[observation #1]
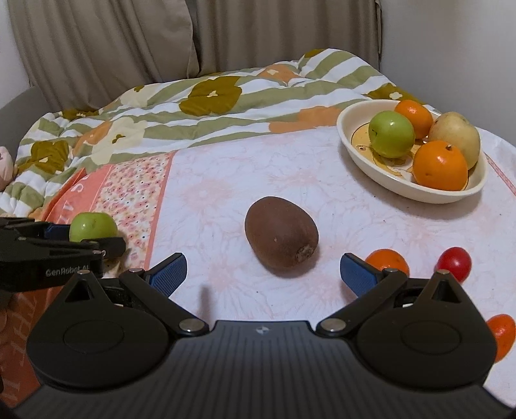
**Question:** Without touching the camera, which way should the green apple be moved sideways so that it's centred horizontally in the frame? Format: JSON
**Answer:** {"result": "left"}

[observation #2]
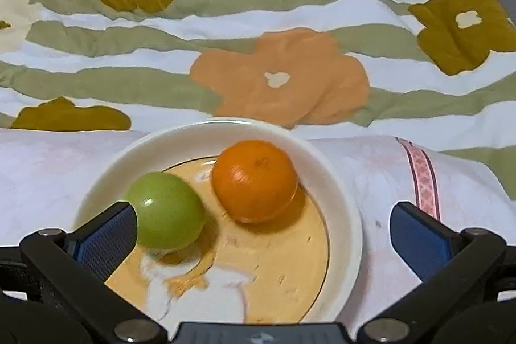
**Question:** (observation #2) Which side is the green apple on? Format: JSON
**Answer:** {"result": "left"}

